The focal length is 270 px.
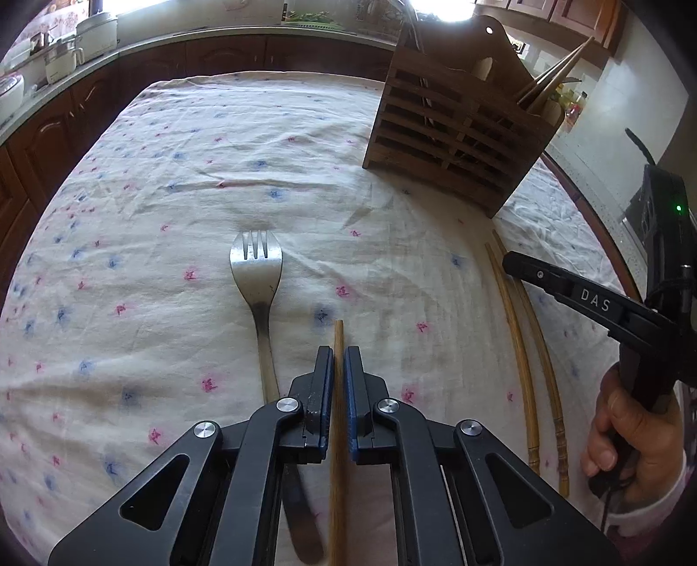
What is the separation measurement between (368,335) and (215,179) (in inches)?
6.16

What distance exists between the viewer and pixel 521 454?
11.2 cm

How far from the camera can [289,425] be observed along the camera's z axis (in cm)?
6.8

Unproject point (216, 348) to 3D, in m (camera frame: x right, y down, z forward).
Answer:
(-0.057, 0.030, 0.118)

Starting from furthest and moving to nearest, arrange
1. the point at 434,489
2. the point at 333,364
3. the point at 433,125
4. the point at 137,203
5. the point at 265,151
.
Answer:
1. the point at 265,151
2. the point at 433,125
3. the point at 137,203
4. the point at 333,364
5. the point at 434,489

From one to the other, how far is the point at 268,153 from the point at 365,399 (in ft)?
0.68

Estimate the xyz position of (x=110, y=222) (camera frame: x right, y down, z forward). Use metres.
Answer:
(-0.164, -0.046, 0.141)

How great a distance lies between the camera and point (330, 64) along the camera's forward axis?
847 millimetres

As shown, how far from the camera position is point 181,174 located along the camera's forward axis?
0.18 m

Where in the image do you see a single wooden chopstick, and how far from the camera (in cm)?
(338, 335), 13.4 cm

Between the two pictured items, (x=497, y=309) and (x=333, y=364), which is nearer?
(x=333, y=364)

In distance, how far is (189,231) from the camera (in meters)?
0.15

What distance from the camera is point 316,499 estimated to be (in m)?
0.09

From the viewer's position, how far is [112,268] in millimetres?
125

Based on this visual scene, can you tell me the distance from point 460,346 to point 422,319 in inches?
1.16

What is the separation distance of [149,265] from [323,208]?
0.399ft

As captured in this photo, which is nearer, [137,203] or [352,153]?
[137,203]

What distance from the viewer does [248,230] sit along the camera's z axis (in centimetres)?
16.0

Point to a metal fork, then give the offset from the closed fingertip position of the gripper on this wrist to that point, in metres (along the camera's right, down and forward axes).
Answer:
(257,279), offset (-0.038, -0.038, -0.001)
